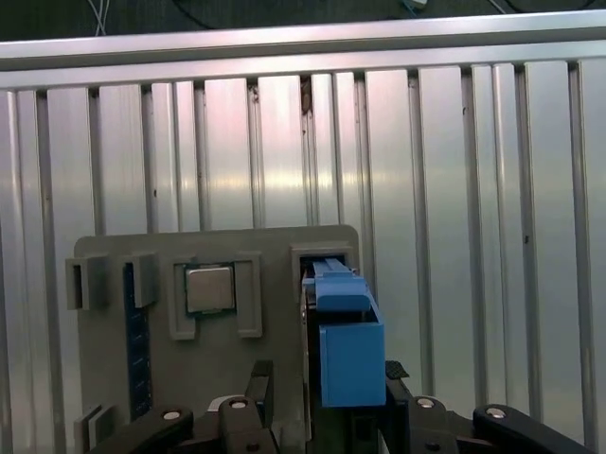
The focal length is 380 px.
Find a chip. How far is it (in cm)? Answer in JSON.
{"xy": [209, 288], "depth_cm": 26.2}
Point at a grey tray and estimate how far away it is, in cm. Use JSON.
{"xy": [115, 379], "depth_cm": 27.3}
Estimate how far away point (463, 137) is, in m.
0.279
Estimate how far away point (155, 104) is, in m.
0.281
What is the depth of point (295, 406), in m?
0.271
